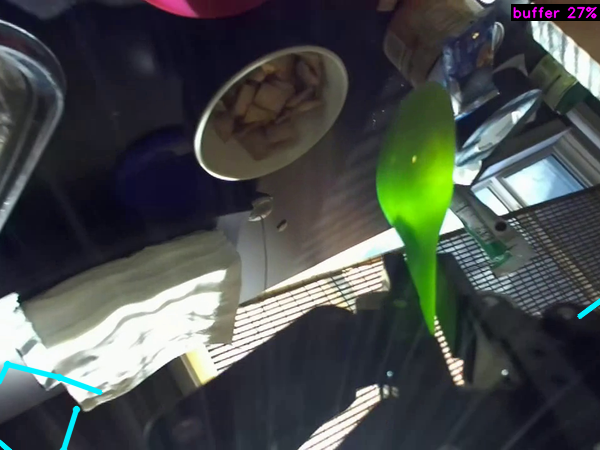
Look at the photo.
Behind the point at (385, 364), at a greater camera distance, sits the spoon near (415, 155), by 4.3 centimeters.
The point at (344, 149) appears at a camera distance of 53.1 centimeters.
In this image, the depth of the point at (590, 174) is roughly 190.7 centimeters.
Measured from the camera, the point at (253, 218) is 49.2 centimeters away.
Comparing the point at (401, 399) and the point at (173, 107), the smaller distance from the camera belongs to the point at (401, 399).
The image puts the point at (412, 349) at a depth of 9.6 centimeters.
